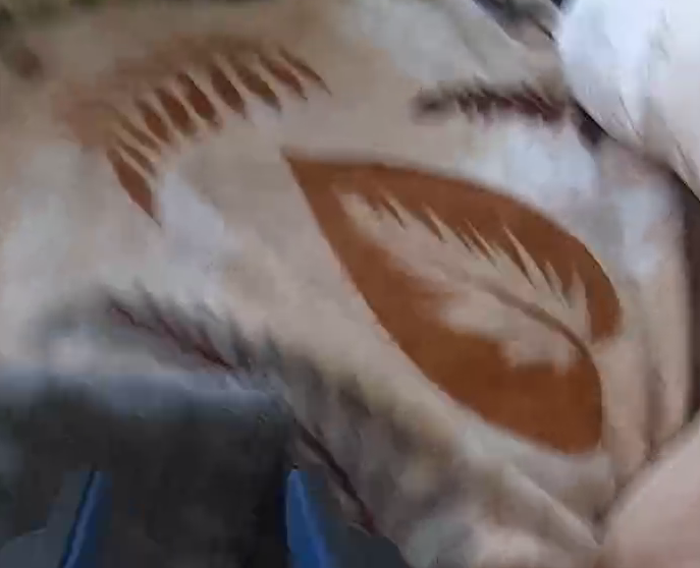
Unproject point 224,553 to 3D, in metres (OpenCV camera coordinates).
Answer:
(-0.027, 0.064, 0.137)

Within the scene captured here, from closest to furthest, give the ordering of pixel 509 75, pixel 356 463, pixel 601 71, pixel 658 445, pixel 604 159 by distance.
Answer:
pixel 356 463 → pixel 658 445 → pixel 601 71 → pixel 604 159 → pixel 509 75

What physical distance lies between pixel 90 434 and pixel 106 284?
106mm

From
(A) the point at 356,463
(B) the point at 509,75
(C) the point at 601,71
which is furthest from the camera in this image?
(B) the point at 509,75

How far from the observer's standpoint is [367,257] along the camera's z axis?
0.809 ft

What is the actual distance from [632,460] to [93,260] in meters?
0.225

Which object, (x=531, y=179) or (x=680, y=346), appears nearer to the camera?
(x=680, y=346)

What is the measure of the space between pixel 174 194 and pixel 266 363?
0.323 feet

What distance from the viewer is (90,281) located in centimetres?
23.2

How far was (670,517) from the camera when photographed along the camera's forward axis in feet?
0.594

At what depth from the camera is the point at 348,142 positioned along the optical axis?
296 mm

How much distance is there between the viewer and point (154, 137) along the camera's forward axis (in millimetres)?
292

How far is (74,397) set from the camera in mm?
139

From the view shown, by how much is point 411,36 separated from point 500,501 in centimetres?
27.6

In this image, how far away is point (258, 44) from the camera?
358 millimetres

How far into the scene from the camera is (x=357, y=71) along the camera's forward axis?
0.339 m

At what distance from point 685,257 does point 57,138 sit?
0.307 meters

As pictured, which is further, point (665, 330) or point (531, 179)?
point (531, 179)

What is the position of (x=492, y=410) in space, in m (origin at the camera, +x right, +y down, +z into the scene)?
(0.050, 0.042, 0.209)

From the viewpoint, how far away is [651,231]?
0.861 feet

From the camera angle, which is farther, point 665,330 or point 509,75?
point 509,75

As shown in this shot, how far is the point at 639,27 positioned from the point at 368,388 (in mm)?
177

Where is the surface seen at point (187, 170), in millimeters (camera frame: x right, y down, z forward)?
(-72, -52, 276)
